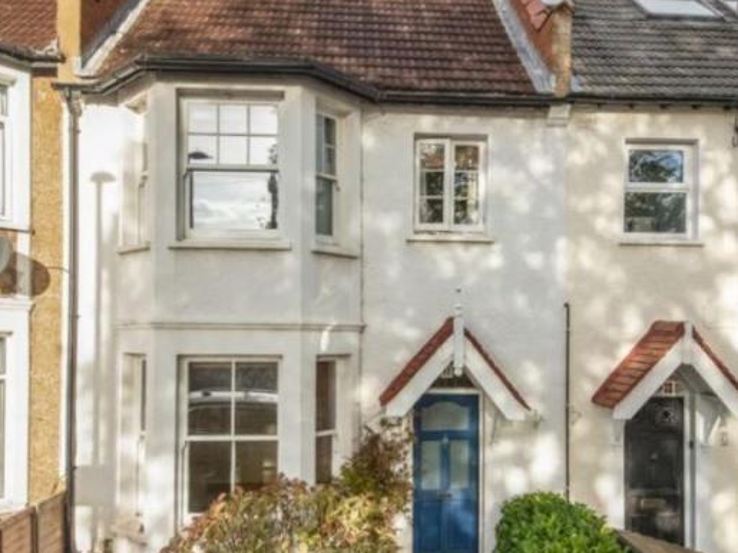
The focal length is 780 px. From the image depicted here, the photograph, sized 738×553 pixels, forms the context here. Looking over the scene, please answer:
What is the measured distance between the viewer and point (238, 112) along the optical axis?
386 inches

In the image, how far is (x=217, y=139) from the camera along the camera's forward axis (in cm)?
980

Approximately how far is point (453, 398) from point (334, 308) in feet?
7.18

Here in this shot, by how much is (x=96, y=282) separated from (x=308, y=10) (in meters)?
5.60

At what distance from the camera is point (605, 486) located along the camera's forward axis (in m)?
10.6

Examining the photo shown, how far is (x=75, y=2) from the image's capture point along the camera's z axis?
34.7ft

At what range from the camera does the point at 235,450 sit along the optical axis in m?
9.61

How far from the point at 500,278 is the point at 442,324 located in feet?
3.44

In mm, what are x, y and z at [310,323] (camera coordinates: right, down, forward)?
(-722, 575, 9561)

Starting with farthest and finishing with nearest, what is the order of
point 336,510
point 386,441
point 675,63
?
point 675,63, point 386,441, point 336,510

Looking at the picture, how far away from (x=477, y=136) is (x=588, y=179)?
1.66 m

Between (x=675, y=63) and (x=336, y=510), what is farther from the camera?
(x=675, y=63)

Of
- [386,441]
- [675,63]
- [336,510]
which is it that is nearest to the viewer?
[336,510]

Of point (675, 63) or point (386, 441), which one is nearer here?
point (386, 441)

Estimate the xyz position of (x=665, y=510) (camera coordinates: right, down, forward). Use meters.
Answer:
(4.20, 3.32, 10.90)

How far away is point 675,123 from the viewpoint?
10906mm

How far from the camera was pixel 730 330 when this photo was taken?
1081 centimetres

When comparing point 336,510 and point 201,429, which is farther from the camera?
point 201,429

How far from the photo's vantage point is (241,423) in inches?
379

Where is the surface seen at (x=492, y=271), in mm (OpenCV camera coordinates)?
(1688, -67, 10596)

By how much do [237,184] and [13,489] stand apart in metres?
4.90

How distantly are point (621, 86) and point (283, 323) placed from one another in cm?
580

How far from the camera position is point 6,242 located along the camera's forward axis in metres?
9.74
